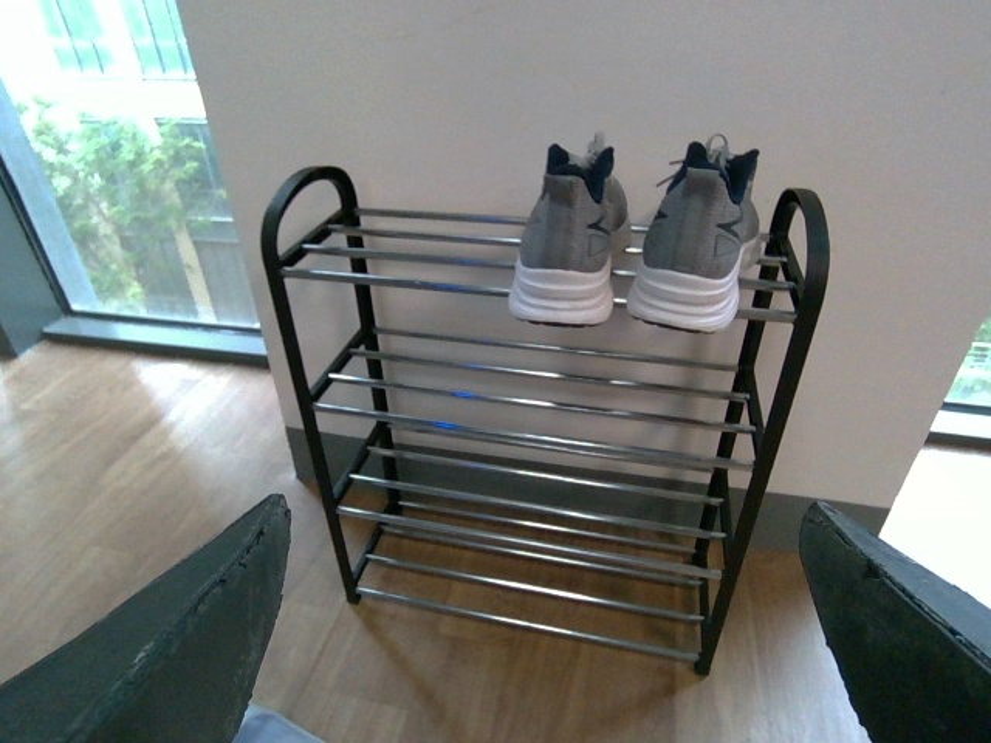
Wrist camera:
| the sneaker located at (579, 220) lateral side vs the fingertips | right |
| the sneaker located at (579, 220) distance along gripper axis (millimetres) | 390 |
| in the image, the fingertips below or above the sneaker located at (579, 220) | below |
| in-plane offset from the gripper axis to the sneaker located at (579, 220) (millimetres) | right by 54, then down by 61 |
